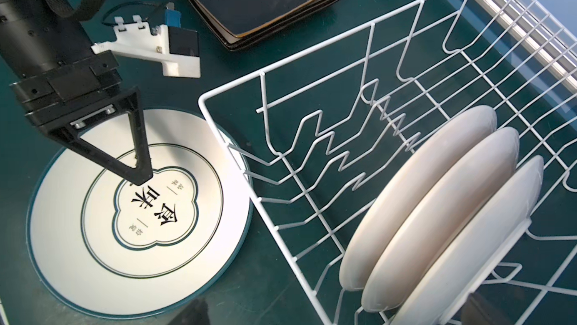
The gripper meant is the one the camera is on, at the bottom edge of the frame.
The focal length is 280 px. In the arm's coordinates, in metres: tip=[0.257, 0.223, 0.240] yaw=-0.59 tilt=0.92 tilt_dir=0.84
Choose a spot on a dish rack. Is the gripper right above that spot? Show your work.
Dish rack: at (348, 104)
Going straight down, the gripper lands at: (289, 296)
Error right in the picture ≈ 0.072 m
Error up in the picture ≈ 0.231 m
Picture right, in the arm's axes = (cos(yaw), sin(yaw)) = (cos(-0.59), sin(-0.59)) = (0.831, -0.556)
Picture up, in the arm's axes = (-sin(yaw), cos(yaw)) = (0.556, 0.831)
Move = error right · picture right + error up · picture up = 0.072 · (0.831, -0.556) + 0.231 · (0.556, 0.831) = (0.188, 0.152) m
New position = tip + move = (0.257, 0.223) + (0.188, 0.152) = (0.445, 0.375) m
Length of the move = √(0.188² + 0.152²) = 0.242 m
Lined up (within 0.02 m)? 0.242 ≥ 0.02, so no
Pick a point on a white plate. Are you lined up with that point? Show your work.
White plate: at (473, 124)
Going straight down, the gripper lands at: (289, 296)
Error right in the picture ≈ 0.117 m
Error up in the picture ≈ 0.105 m
Picture right, in the arm's axes = (cos(yaw), sin(yaw)) = (cos(-0.59), sin(-0.59)) = (0.831, -0.556)
Picture up, in the arm's axes = (-sin(yaw), cos(yaw)) = (0.556, 0.831)
Move = error right · picture right + error up · picture up = 0.117 · (0.831, -0.556) + 0.105 · (0.556, 0.831) = (0.156, 0.022) m
New position = tip + move = (0.257, 0.223) + (0.156, 0.022) = (0.413, 0.245) m
Length of the move = √(0.156² + 0.022²) = 0.158 m
Lined up (within 0.02 m)? 0.158 ≥ 0.02, so no
